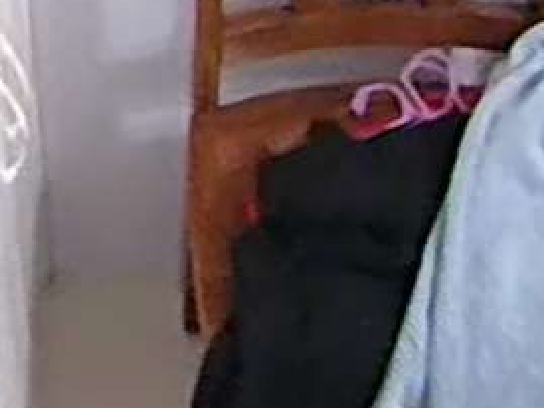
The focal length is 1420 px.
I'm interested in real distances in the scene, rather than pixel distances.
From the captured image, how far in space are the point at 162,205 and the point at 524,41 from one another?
1.650 feet

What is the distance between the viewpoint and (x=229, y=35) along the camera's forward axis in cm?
153.8

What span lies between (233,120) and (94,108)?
0.210 metres

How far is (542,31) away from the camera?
4.758 ft

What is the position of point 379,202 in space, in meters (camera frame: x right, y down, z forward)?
(0.103, -0.001, 1.374)

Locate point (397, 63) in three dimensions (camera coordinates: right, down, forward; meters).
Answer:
(0.132, -0.148, 1.515)

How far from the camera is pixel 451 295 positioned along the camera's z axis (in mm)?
1254

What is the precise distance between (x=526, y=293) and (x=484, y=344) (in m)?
0.058

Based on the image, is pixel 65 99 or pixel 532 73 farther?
pixel 65 99

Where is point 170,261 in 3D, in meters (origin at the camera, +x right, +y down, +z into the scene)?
(-0.125, 0.071, 1.742)

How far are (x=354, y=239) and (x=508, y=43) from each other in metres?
0.291

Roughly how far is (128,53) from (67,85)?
0.081 metres

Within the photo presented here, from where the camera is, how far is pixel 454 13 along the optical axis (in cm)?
150.0

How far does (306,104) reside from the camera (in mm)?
1520

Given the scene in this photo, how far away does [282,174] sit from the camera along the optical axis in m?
1.345

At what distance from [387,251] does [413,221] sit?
0.044 m

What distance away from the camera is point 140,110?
168.8 centimetres

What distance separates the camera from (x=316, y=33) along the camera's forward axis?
1.535 metres

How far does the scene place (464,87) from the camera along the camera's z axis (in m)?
1.508
